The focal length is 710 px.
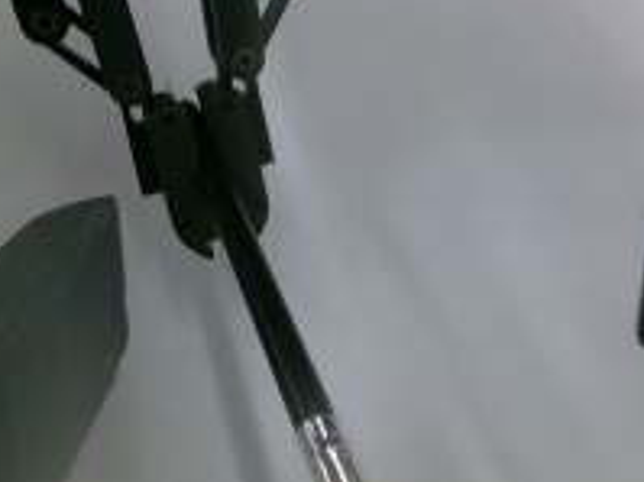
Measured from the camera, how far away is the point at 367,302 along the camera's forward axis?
21.3 centimetres

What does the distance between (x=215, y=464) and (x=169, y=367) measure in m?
0.032

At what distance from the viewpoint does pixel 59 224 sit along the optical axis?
0.089m

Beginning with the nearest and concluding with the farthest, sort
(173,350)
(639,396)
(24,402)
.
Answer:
(24,402) → (639,396) → (173,350)

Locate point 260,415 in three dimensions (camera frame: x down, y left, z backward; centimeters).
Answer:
(4.8, 1.7, -19.8)

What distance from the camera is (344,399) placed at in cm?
19.8

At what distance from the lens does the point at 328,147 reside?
0.808 ft

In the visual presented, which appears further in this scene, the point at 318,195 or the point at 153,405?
the point at 318,195

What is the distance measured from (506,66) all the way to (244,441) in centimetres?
16.2

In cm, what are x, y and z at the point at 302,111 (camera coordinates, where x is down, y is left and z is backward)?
(-4.8, 0.7, -25.6)

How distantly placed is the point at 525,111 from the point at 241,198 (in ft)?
0.397

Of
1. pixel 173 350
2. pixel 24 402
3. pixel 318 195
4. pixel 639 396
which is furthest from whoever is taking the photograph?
pixel 318 195

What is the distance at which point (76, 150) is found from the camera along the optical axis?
0.258m

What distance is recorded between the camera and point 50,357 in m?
0.076

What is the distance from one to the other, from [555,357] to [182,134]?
0.388 ft

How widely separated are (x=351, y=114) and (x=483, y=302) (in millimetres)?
86

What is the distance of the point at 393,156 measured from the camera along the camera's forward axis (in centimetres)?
24.1

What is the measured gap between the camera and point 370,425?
0.635 feet

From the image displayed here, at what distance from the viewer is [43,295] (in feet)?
0.243

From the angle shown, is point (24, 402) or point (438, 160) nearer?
point (24, 402)

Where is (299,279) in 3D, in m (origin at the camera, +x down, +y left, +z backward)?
(0.012, 0.007, -0.219)

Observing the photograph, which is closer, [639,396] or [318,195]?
[639,396]

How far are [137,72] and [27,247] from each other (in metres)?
0.081
